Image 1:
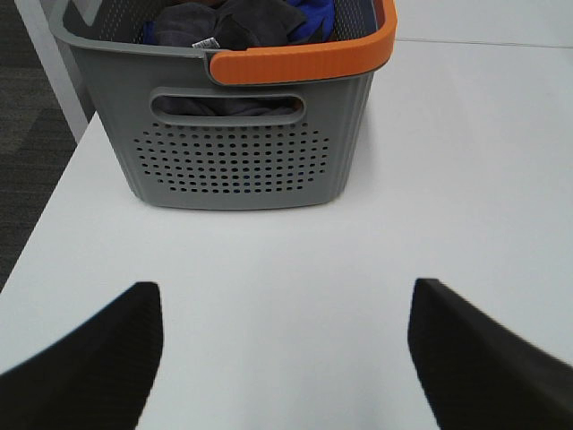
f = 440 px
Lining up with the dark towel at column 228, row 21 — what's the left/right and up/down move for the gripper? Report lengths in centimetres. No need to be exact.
You'd go 6 cm to the left and 8 cm up.
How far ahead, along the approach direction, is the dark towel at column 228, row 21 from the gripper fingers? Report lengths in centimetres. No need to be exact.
About 43 cm, forward only.
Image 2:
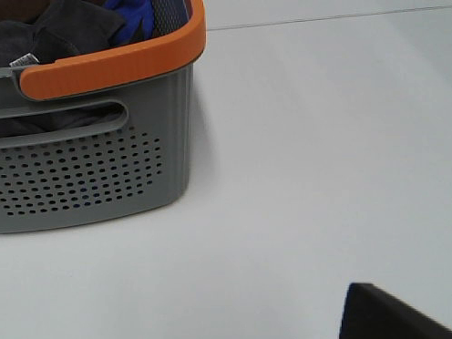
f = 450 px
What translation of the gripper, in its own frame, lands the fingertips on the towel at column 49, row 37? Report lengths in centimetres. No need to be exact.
Shift 12 cm to the left, 6 cm up and 42 cm forward.
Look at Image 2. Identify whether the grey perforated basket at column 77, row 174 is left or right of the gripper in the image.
Left, no doubt.
